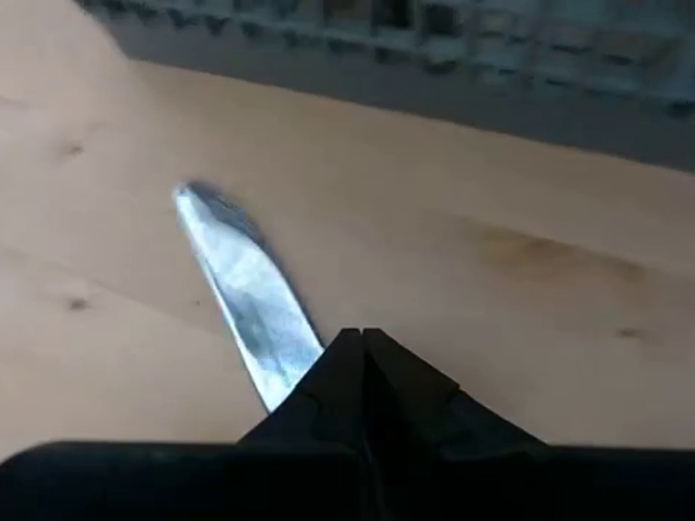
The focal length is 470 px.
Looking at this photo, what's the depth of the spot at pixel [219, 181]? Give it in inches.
5.2 in
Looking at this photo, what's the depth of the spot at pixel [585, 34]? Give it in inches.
3.5 in
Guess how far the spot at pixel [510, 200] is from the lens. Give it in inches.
4.7 in
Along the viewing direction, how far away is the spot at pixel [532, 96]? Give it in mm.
109 mm
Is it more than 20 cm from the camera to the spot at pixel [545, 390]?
no
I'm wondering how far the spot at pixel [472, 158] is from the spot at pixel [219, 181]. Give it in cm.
7.0 cm
